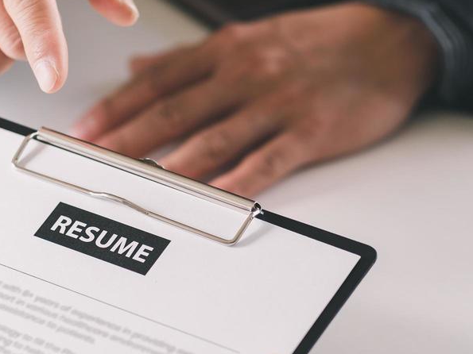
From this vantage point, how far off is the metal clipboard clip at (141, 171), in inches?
Roughly 27.6 inches.
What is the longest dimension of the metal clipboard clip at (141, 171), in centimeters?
I'd say 11.5 centimeters.
